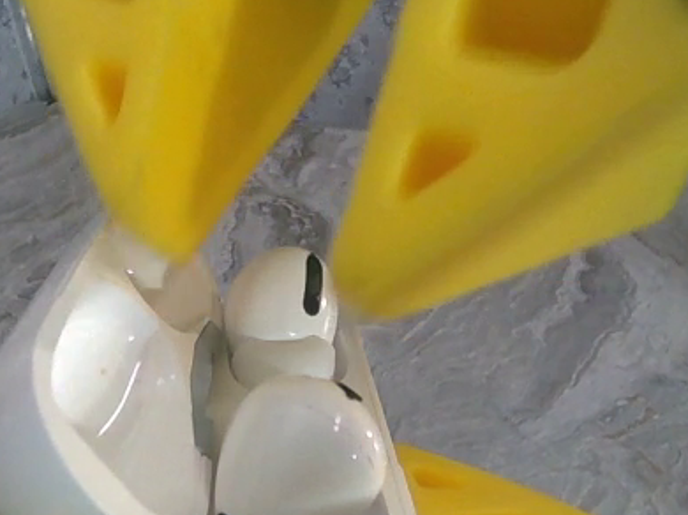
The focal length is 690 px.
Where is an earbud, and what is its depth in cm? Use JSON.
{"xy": [302, 462], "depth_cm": 5.8}
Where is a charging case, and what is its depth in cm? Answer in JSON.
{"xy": [90, 461], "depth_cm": 5.3}
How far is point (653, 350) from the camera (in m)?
0.408
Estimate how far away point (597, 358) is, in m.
0.406
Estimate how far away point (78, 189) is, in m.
0.610
